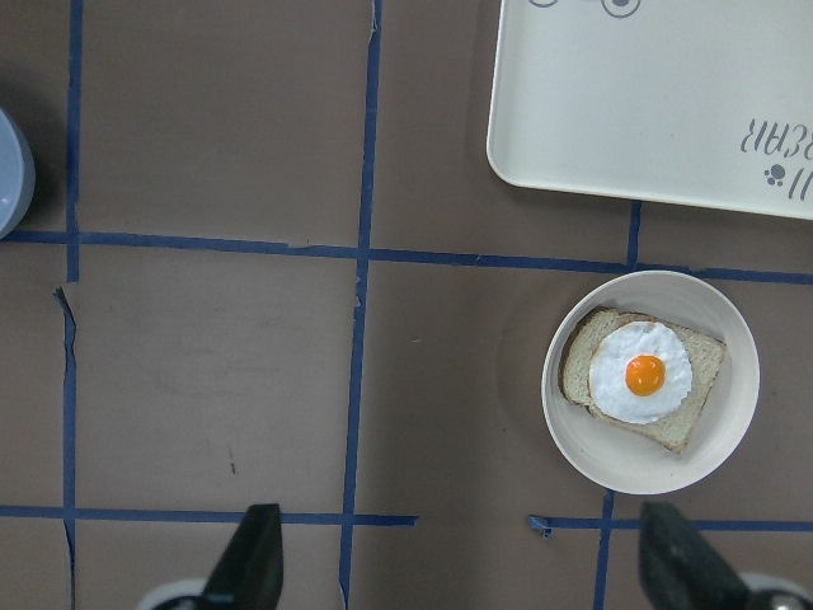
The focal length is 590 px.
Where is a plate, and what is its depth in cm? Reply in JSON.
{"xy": [616, 458], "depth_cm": 53.7}
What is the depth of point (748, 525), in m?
0.565
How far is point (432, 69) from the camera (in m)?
0.500
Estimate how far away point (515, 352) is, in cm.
52.9
